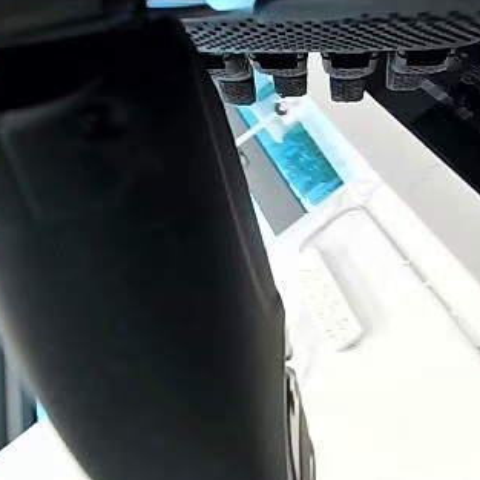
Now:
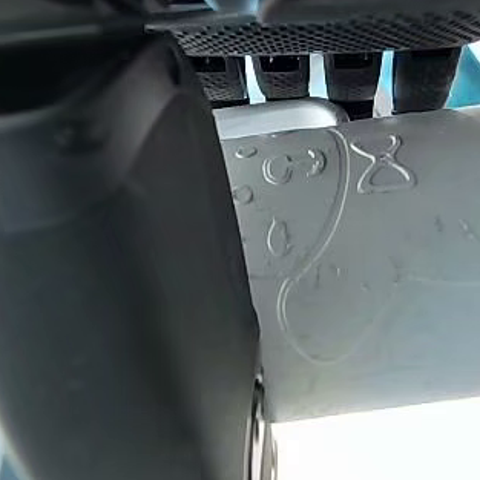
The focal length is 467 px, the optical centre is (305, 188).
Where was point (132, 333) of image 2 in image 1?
on the gripper
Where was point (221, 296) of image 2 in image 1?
on the gripper
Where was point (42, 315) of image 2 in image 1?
on the gripper
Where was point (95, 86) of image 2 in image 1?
on the gripper
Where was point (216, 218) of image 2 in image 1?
on the gripper
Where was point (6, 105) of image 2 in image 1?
on the gripper
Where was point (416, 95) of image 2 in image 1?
on the gripper
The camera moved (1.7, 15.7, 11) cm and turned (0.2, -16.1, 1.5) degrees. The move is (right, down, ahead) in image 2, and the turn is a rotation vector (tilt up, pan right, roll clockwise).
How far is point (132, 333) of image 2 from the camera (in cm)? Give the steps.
Same point in image 1: it moves with the camera, so can't triangulate
Depth by eye ≈ 5.3 cm
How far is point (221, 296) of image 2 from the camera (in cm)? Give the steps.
Same point in image 1: it moves with the camera, so can't triangulate
Depth by eye ≈ 6.9 cm
